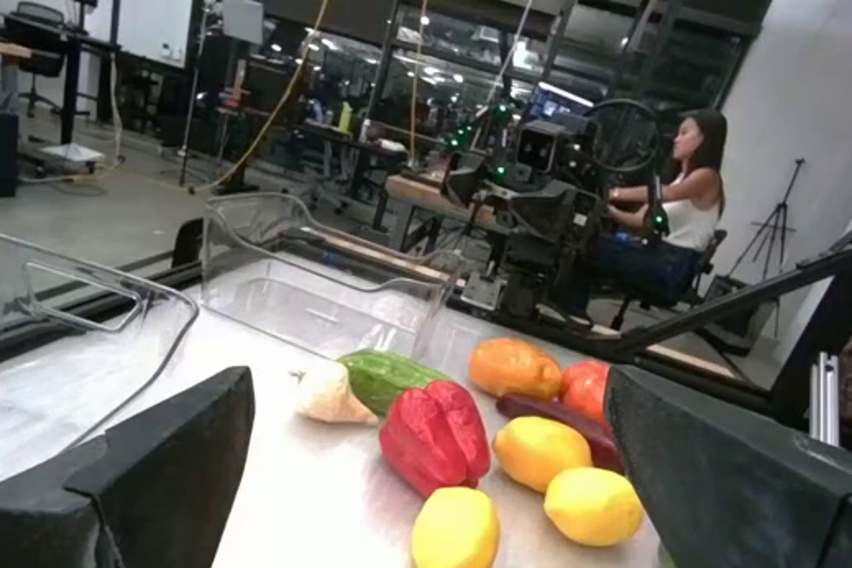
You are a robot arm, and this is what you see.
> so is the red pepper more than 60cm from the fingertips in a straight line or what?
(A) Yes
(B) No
(B) No
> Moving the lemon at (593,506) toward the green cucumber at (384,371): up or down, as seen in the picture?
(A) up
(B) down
(A) up
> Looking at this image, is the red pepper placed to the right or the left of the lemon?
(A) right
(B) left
(B) left
